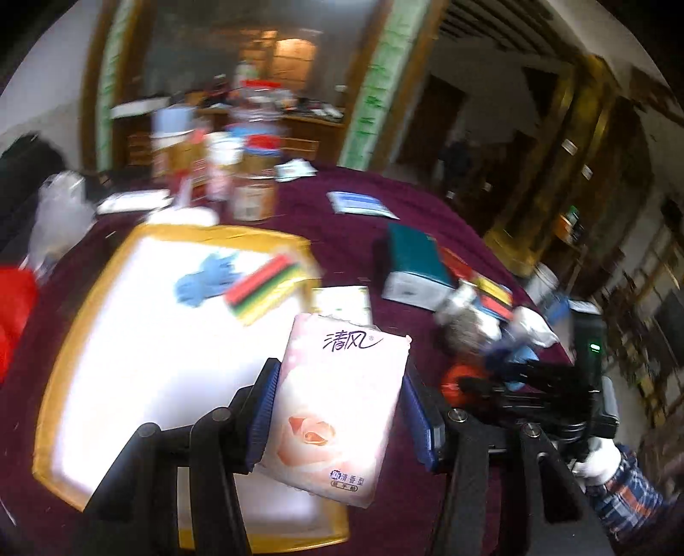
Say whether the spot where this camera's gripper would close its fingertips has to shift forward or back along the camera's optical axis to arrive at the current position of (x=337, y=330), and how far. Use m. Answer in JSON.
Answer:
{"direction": "back", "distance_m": 0.024}

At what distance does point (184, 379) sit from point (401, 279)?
10.56 inches

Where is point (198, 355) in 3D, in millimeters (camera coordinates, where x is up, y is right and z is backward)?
(-54, -127, -211)

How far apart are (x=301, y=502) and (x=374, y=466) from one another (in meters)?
0.120

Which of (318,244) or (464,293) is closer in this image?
(464,293)

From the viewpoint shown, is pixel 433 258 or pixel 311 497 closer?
pixel 311 497

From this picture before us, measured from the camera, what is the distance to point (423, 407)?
8.1cm

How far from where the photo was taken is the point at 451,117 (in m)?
3.688

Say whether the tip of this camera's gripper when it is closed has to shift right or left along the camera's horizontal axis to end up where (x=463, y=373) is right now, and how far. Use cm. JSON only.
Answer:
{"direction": "right", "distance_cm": 13.9}

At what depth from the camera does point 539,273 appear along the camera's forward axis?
1.972 m

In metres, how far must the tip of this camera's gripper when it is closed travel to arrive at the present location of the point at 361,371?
0.035

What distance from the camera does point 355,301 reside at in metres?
0.284

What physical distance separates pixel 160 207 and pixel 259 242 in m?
0.216

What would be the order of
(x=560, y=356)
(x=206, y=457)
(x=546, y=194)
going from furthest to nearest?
(x=546, y=194), (x=560, y=356), (x=206, y=457)

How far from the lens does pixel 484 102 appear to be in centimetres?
324.5

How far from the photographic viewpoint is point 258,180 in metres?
0.352

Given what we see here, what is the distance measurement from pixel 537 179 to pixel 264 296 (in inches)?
95.53

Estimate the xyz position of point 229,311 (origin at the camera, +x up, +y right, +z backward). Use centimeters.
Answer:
(-1.6, -11.2, -25.6)

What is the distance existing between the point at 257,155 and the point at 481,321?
39.5 cm

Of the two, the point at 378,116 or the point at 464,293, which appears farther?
the point at 378,116

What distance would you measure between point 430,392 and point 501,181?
3.781 metres

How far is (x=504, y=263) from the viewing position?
6.694 ft

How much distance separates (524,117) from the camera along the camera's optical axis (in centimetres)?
289.6

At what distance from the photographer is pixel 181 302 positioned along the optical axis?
24.0 cm

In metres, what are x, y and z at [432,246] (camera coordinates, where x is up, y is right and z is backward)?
(0.078, 0.152, -0.399)

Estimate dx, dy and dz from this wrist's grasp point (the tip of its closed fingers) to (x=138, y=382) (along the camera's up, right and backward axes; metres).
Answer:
(-0.040, -0.172, -0.039)

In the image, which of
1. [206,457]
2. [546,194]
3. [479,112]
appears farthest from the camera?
[479,112]
